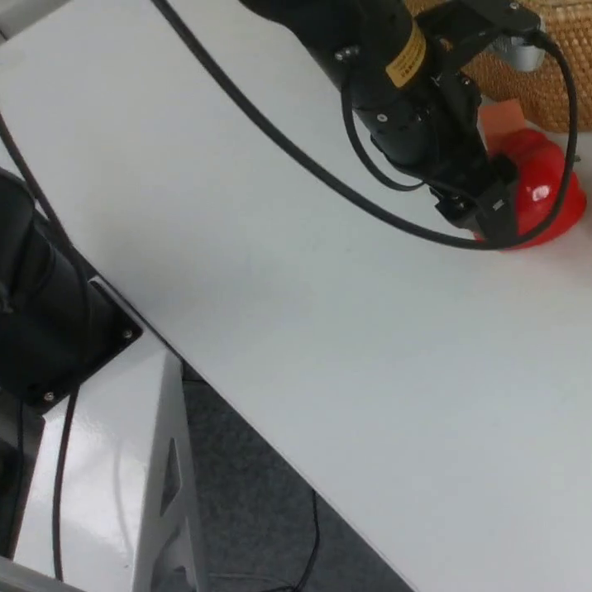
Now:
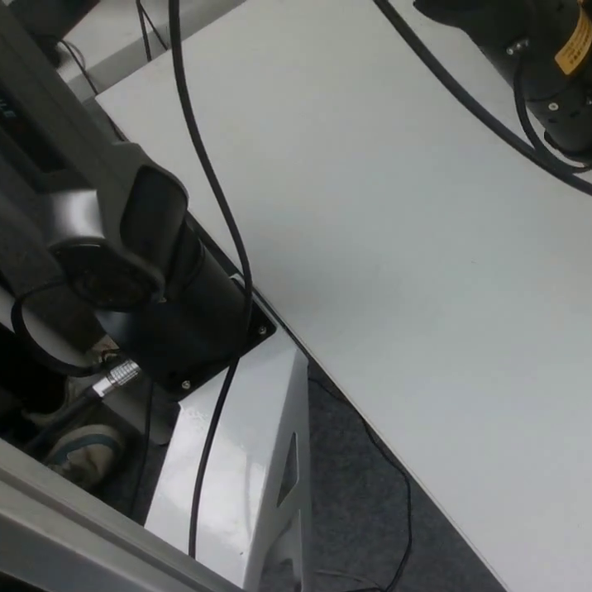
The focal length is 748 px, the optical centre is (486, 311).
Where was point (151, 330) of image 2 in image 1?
[0, 342]
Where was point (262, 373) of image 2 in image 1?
[131, 379]
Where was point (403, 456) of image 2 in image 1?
[287, 452]
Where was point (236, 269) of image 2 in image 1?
[96, 272]
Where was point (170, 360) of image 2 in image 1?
[27, 371]
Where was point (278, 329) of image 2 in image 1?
[145, 332]
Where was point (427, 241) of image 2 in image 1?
[301, 232]
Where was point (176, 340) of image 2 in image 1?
[34, 351]
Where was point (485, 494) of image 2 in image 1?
[373, 482]
